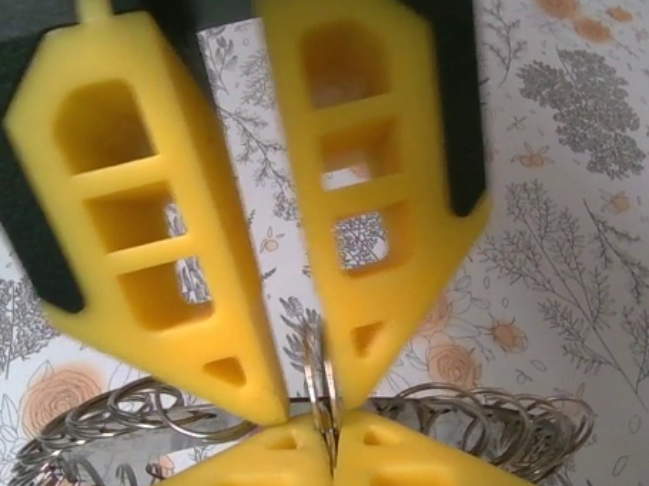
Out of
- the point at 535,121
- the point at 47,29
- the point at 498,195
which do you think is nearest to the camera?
the point at 47,29

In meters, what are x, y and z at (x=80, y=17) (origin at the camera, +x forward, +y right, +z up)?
(0.064, -0.028, 0.026)

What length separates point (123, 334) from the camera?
0.256ft

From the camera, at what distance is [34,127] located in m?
0.067

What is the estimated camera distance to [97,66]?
6.5cm

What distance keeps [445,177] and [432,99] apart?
0.011 metres

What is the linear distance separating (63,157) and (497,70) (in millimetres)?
418

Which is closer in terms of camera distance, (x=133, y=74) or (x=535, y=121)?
(x=133, y=74)

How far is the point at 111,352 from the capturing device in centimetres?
7.9

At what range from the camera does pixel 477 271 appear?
337mm

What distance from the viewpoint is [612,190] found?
37.6 cm

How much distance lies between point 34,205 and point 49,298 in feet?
0.043

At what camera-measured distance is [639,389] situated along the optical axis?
306mm

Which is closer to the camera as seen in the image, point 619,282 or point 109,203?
point 109,203

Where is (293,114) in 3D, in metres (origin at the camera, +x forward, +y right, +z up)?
(0.069, -0.004, 0.016)

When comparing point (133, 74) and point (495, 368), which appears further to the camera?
point (495, 368)

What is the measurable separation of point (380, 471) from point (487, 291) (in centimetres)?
27.4

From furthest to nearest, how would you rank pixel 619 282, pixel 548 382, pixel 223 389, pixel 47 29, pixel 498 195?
pixel 498 195 > pixel 619 282 > pixel 548 382 > pixel 223 389 > pixel 47 29

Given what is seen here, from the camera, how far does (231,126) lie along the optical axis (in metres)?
0.384

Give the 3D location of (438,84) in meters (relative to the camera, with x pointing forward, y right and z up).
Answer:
(0.071, 0.015, 0.020)

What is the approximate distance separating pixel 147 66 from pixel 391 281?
4.3cm

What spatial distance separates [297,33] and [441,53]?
18 mm

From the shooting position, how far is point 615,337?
12.63 inches
